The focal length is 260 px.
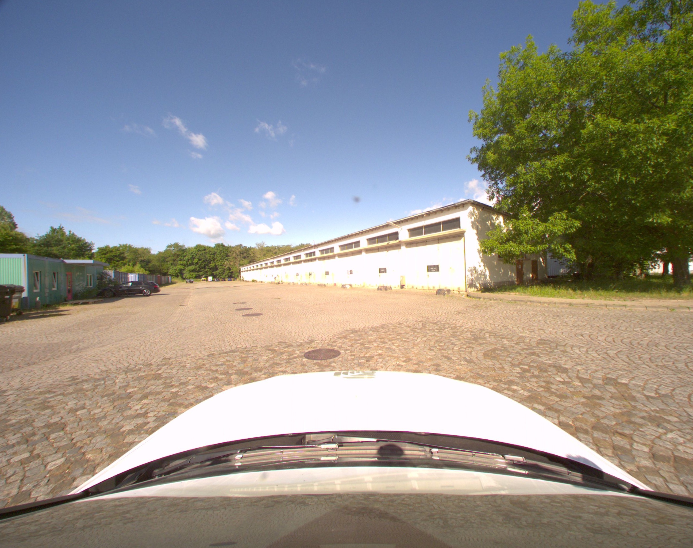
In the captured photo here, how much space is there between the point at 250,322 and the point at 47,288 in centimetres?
1660

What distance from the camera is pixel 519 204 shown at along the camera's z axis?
43.0 ft

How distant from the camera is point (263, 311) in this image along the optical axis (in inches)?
453

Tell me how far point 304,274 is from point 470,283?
29.8 m

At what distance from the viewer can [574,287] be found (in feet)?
46.2

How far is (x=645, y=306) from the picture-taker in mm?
9398

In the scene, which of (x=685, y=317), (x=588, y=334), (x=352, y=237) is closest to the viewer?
(x=588, y=334)

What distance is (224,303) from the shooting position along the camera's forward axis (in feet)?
50.3

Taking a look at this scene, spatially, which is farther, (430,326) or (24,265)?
(24,265)

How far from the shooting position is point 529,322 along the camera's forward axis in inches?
286

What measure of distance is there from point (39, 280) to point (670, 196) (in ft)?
99.6

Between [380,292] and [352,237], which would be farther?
[352,237]

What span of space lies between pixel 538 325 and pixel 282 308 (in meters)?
9.98

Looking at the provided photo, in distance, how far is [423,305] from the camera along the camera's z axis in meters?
11.9

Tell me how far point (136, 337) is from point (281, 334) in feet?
13.4

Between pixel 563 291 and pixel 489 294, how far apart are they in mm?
3216

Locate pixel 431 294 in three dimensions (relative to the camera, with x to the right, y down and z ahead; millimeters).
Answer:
(4890, 1335, 15829)

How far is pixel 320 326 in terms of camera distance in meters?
7.90

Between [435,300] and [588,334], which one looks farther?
[435,300]

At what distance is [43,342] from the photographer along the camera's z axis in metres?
6.77

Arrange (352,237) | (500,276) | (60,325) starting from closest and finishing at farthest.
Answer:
(60,325) → (500,276) → (352,237)

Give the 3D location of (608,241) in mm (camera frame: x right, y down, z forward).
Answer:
(12031, -1428, 12109)

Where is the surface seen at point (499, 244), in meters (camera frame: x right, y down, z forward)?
(7.73, -1.46, 13.50)
